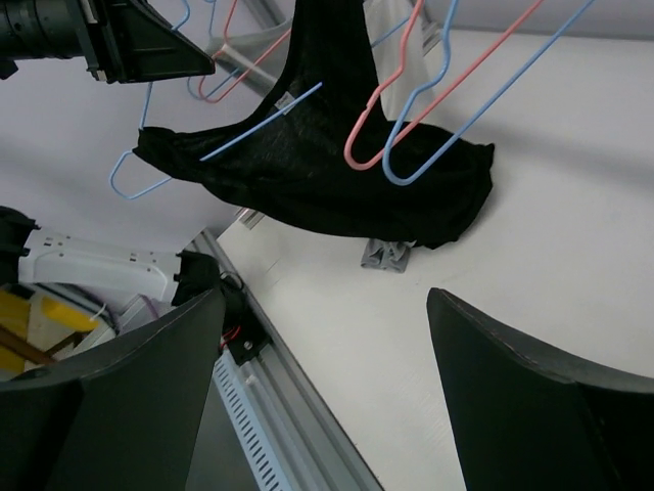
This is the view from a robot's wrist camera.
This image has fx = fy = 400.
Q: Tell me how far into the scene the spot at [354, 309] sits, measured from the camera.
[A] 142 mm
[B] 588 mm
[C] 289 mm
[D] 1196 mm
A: B
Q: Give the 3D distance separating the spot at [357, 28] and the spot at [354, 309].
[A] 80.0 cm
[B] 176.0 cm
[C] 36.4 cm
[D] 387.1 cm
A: C
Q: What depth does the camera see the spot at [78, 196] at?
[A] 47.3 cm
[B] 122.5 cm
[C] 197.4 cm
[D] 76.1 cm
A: D
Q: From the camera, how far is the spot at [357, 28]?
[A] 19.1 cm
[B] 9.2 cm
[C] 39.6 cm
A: C
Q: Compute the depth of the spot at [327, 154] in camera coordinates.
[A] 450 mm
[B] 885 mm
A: A
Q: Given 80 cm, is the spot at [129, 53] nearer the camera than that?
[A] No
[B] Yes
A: B
